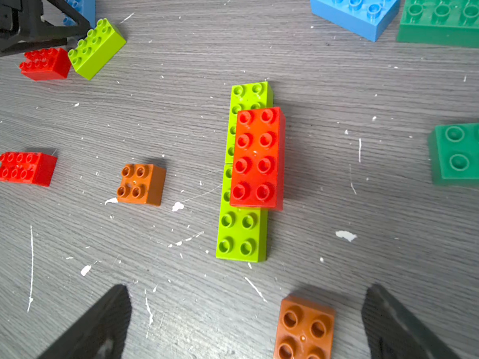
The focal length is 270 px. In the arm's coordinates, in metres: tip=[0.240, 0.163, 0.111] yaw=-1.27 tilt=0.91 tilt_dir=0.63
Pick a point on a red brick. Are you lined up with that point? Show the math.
Red brick: at (257, 158)
Where the gripper would land, going straight down: (309, 279)
Offset right in the image ≈ -0.021 m
Offset up in the image ≈ 0.070 m
Image right, in the arm's axes = (cos(yaw), sin(yaw)) = (cos(-1.27), sin(-1.27)) = (0.296, -0.955)
Image up, in the arm's axes = (-sin(yaw), cos(yaw)) = (0.955, 0.296)
Move = offset right × image right + offset up × image up = -0.021 × (0.296, -0.955) + 0.070 × (0.955, 0.296) = (0.061, 0.041) m
Target = tip + move = (0.240, 0.163) + (0.061, 0.041) = (0.301, 0.204) m
Length of the move = √(0.061² + 0.041²) = 0.073 m
Lined up (within 0.02 m)? 0.073 ≥ 0.02, so no
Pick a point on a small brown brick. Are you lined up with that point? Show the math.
Small brown brick: at (303, 336)
Where the gripper would land, going straight down: (309, 279)
Offset right in the image ≈ -0.001 m
Offset up in the image ≈ -0.027 m
Image right, in the arm's axes = (cos(yaw), sin(yaw)) = (cos(-1.27), sin(-1.27)) = (0.296, -0.955)
Image up, in the arm's axes = (-sin(yaw), cos(yaw)) = (0.955, 0.296)
Move = offset right × image right + offset up × image up = -0.001 × (0.296, -0.955) + (-0.027) × (0.955, 0.296) = (-0.026, -0.007) m
Target = tip + move = (0.240, 0.163) + (-0.026, -0.007) = (0.214, 0.156) m
Length of the move = √((-0.026)² + (-0.007)²) = 0.027 m
Lined up (within 0.02 m)? 0.027 ≥ 0.02, so no
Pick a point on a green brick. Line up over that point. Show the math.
Green brick: at (457, 17)
Where the gripper would land, going straight down: (309, 279)
Offset right in the image ≈ 0.114 m
Offset up in the image ≈ 0.153 m
Image right, in the arm's axes = (cos(yaw), sin(yaw)) = (cos(-1.27), sin(-1.27)) = (0.296, -0.955)
Image up, in the arm's axes = (-sin(yaw), cos(yaw)) = (0.955, 0.296)
Move = offset right × image right + offset up × image up = 0.114 × (0.296, -0.955) + 0.153 × (0.955, 0.296) = (0.180, -0.064) m
Target = tip + move = (0.240, 0.163) + (0.180, -0.064) = (0.420, 0.099) m
Length of the move = √(0.180² + (-0.064)²) = 0.191 m
Lined up already (within 0.02 m)? 0.191 ≥ 0.02, so no
